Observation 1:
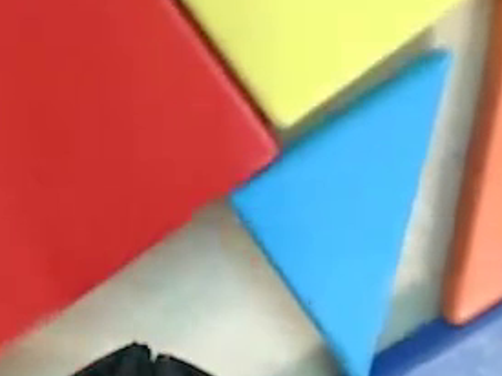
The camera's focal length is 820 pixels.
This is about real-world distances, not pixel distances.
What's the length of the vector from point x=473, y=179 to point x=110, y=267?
Around 5.2 centimeters

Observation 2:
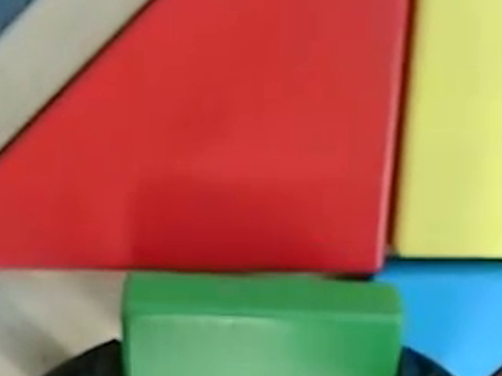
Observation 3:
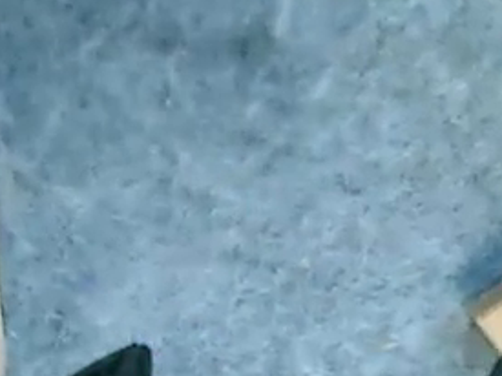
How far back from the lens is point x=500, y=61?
Around 16.4 centimeters

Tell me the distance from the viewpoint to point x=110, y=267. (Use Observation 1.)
Around 11.6 centimeters

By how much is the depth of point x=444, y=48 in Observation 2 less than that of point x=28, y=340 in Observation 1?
2.0 centimeters

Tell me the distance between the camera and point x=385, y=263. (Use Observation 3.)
Around 17.2 centimeters

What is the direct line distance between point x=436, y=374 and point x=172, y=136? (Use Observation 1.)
Around 5.2 centimeters

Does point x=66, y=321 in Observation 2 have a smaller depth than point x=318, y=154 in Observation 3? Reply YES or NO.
YES

